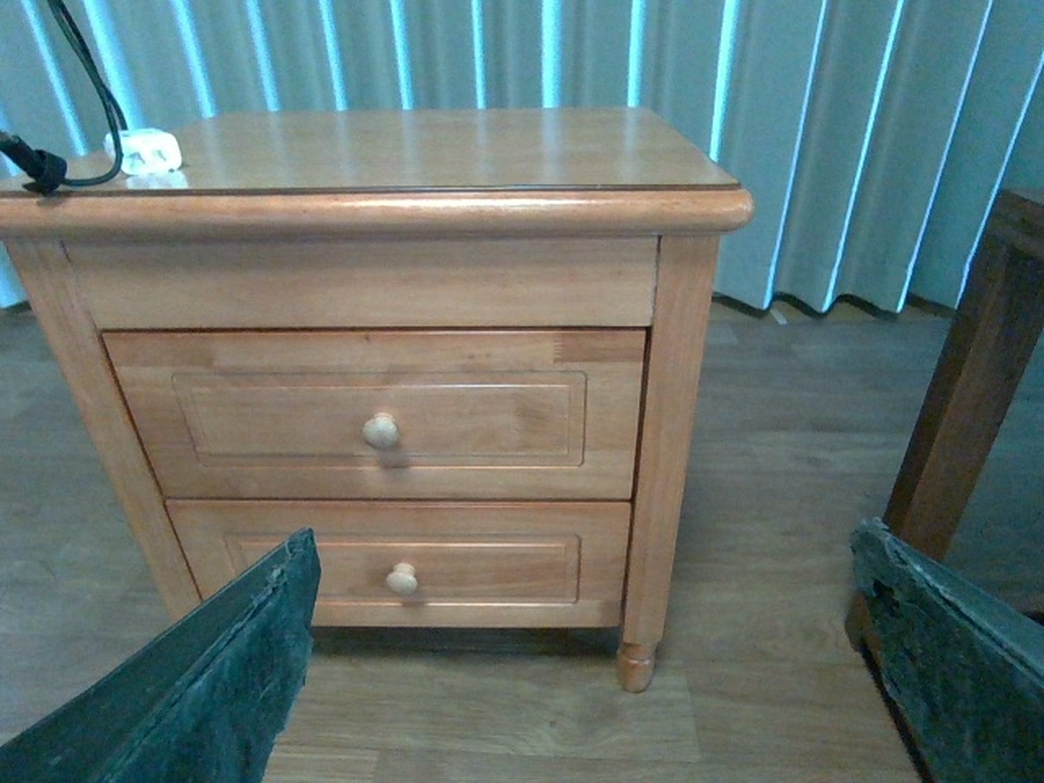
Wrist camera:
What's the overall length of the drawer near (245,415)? Roughly 370 millimeters at its longest.
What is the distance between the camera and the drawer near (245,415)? It's roughly 474 millimeters from the lens.
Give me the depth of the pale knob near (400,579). The camera is 538 millimeters from the pale knob near (400,579).
